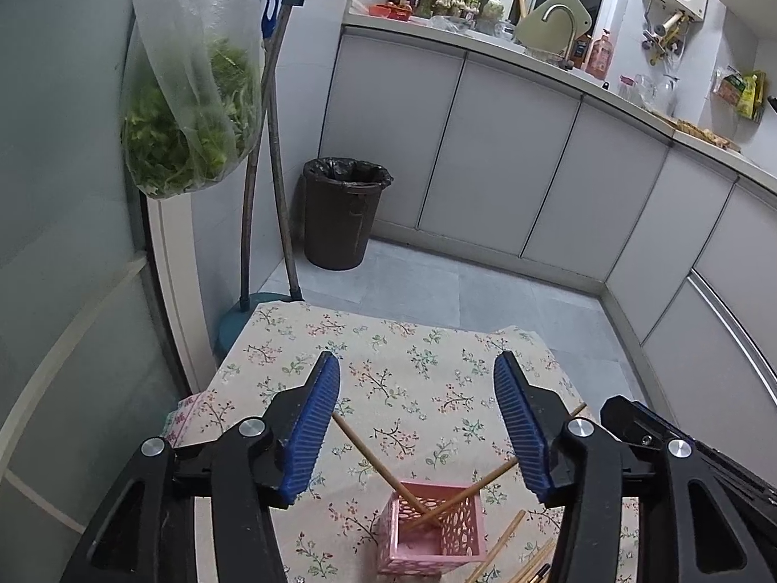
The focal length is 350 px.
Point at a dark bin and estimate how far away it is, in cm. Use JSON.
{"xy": [342, 212], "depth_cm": 99.6}
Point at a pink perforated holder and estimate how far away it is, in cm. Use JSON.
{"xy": [434, 533], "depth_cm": 30.4}
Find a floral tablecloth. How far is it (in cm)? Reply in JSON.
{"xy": [408, 374], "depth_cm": 48.4}
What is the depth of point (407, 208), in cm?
125.2
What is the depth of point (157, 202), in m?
0.271
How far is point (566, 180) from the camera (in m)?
1.138
